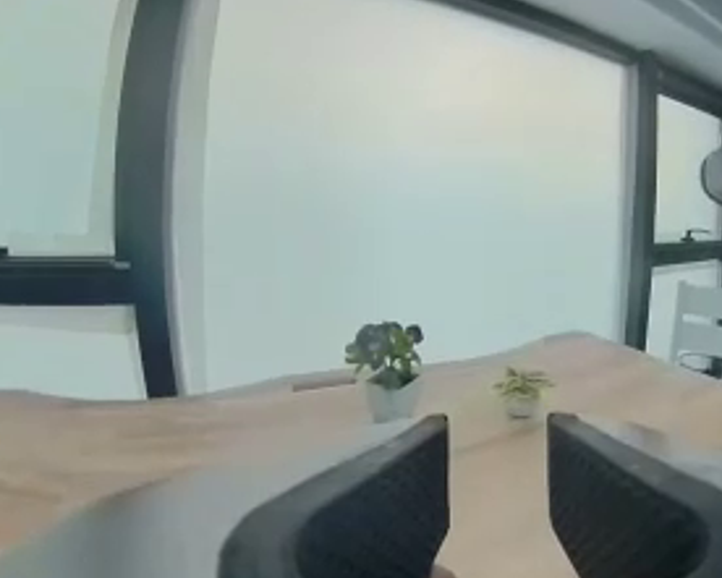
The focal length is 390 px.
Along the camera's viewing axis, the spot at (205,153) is 99 cm out.
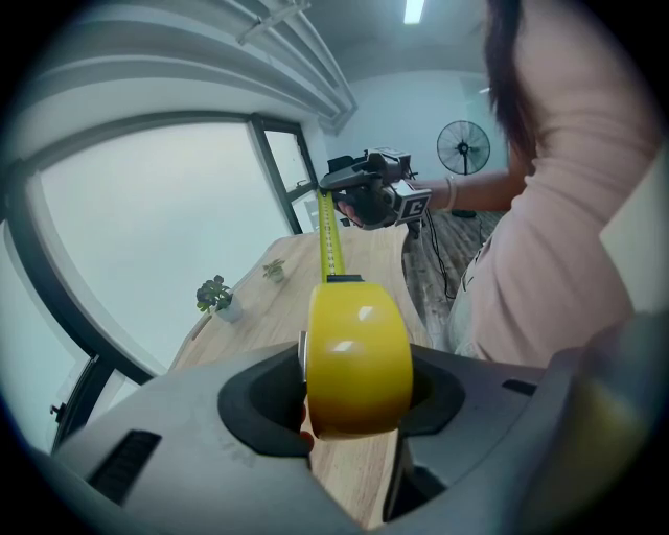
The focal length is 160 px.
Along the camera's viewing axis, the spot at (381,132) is 212 cm out.
